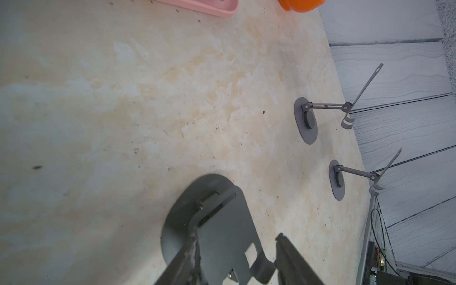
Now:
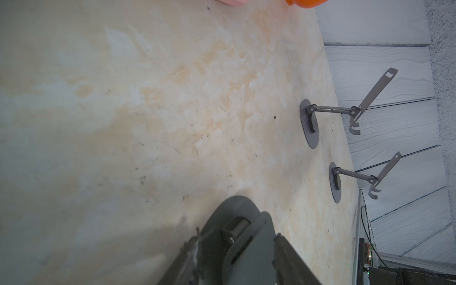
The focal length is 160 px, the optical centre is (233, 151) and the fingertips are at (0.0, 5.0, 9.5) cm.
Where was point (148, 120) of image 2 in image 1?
[142, 108]
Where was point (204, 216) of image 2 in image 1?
[185, 185]
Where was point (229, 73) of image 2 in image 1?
[216, 73]
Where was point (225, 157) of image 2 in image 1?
[208, 142]
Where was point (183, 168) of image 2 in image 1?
[170, 145]
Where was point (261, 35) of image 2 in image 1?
[252, 40]
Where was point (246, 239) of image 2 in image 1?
[215, 205]
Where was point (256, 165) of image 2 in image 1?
[241, 152]
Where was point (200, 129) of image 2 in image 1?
[186, 117]
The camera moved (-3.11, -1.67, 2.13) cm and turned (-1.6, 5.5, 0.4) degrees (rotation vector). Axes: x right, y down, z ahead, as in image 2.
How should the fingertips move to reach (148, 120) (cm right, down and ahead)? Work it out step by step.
In image 1: (142, 108)
Lens distortion: small
With the camera's turn undone = (142, 108) rotated by (1.6, -5.5, -0.4) degrees = (119, 101)
Parallax in x = 119 - 148 = -29 px
Pixels from centre = 119 - 233 = -114 px
Depth = (focal length * move right - pixels from centre * move ahead) / parallax = (160 * (-3.11) - (-114) * 2.13) / (-29) = (-497.6 - (-242.82)) / (-29) = -254.78 / (-29) = 8.8 cm
Right of the camera = (x - centre x) * depth / focal length = (148 - 233) * 8.8 / 160 = -4.7 cm
Down from the camera = (y - centre y) * depth / focal length = (120 - 151) * 8.8 / 160 = -1.7 cm
Offset = (right, down, depth) - fingertips = (-4.7, -1.7, 8.8) - (0.0, 5.0, 9.5) = (-4.7, -6.7, -0.7) cm
Between the fingers? no
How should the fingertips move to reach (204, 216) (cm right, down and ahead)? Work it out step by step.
In image 1: (185, 185)
Lens distortion: small
With the camera's turn undone = (185, 185) rotated by (1.6, -5.5, -0.4) degrees = (168, 182)
Parallax in x = 168 - 204 = -36 px
Pixels from centre = 168 - 233 = -65 px
Depth = (focal length * move right - pixels from centre * move ahead) / parallax = (160 * (-3.11) - (-65) * 2.13) / (-36) = (-497.6 - (-138.45)) / (-36) = -359.15 / (-36) = 10.0 cm
Right of the camera ≈ -1.8 cm
Down from the camera ≈ 3.8 cm
Offset = (right, down, depth) - fingertips = (-1.8, 3.8, 10.0) - (0.0, 5.0, 9.5) = (-1.8, -1.2, 0.5) cm
Between the fingers? maybe
